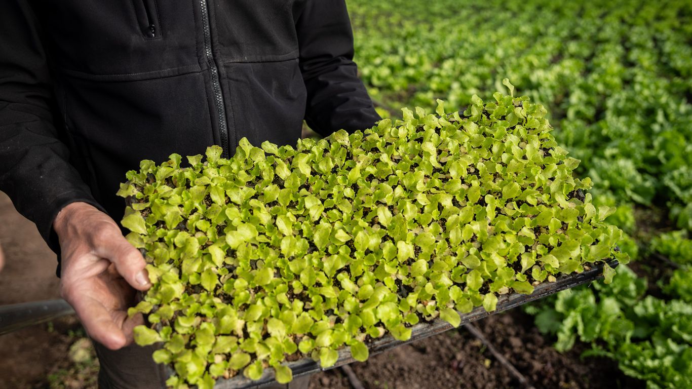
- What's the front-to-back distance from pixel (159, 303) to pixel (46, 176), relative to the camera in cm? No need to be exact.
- approximately 11 centimetres
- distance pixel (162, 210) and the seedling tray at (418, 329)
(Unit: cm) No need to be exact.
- approximately 32 centimetres
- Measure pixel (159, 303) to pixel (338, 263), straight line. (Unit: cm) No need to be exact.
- approximately 20 centimetres
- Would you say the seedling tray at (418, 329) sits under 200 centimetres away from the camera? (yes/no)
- yes
